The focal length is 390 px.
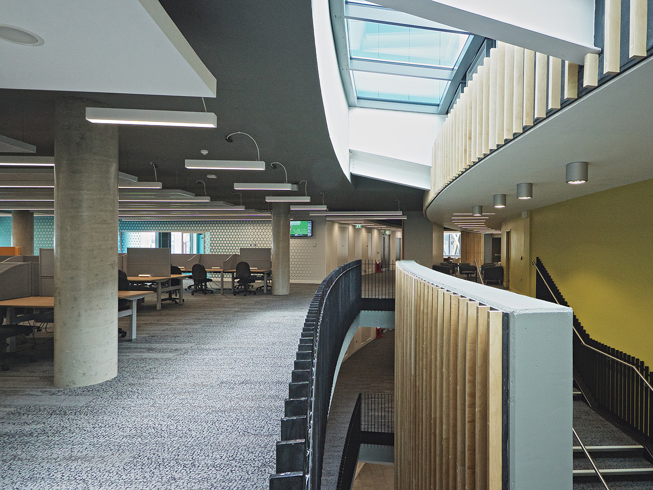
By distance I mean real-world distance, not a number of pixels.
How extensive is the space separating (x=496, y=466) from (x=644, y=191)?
5579 millimetres

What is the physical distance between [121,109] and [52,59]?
3.67 ft

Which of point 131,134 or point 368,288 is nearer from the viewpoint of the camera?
point 131,134

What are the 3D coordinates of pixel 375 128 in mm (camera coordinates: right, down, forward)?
(1174, -2708, 9019)

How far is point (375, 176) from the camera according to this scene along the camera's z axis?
9119 mm

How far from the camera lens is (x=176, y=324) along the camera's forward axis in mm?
7832

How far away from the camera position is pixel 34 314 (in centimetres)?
667

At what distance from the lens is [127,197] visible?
11.7 metres

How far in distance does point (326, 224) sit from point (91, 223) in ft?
44.0

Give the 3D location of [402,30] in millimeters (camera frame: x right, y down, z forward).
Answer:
(1371, -3827, 6856)

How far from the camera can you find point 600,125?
284cm

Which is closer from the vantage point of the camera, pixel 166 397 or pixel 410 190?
pixel 166 397

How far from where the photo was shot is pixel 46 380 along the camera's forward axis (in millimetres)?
4719

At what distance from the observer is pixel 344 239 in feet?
66.9

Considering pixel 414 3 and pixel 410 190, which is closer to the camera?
pixel 414 3

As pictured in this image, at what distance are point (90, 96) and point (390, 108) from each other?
20.9ft

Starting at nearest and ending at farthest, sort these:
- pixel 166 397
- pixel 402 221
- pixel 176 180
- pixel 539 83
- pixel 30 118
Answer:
pixel 539 83 < pixel 166 397 < pixel 30 118 < pixel 176 180 < pixel 402 221

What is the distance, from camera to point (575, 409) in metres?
6.60

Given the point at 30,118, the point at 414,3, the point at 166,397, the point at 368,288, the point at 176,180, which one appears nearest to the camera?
the point at 414,3

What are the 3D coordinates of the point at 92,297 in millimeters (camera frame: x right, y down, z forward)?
(-2410, 550, 4400)

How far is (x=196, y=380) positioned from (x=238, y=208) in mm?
9856

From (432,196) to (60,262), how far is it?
6707 millimetres

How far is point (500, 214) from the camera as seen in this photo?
11366mm
